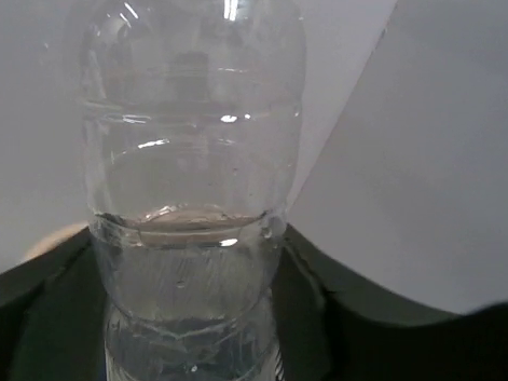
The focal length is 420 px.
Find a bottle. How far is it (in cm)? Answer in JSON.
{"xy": [161, 11], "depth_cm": 41.9}
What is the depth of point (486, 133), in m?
0.429
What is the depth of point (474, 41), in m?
0.456
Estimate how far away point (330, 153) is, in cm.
64.1
